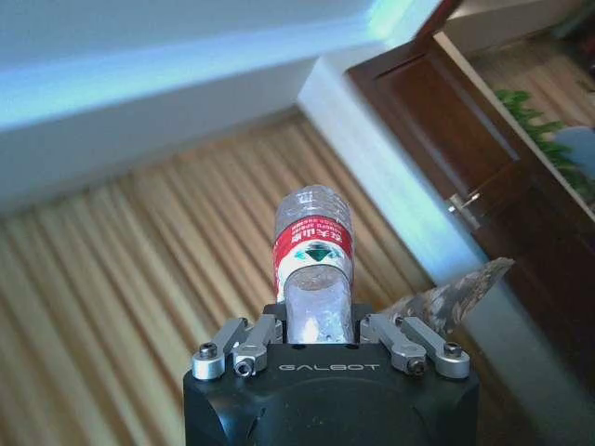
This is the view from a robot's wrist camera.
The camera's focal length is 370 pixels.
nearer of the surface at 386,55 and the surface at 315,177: The surface at 386,55
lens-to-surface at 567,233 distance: 2.25 meters
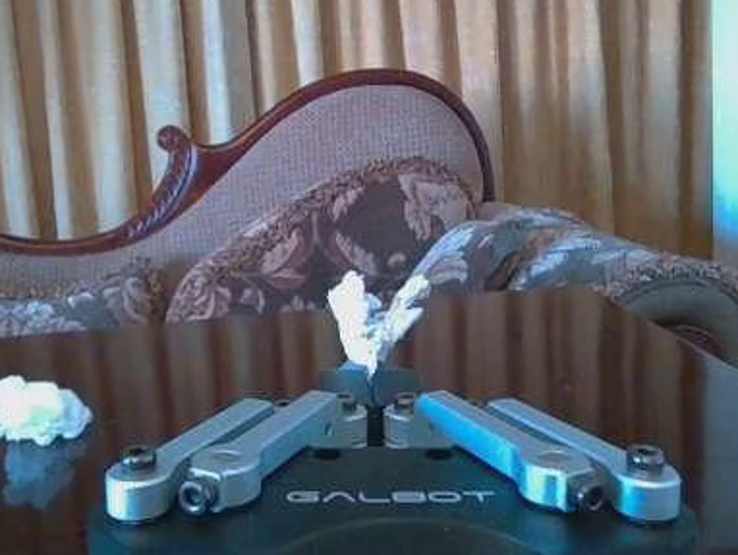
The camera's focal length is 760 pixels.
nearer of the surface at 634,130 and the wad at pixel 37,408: The wad at pixel 37,408
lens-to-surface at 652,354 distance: 0.61 meters
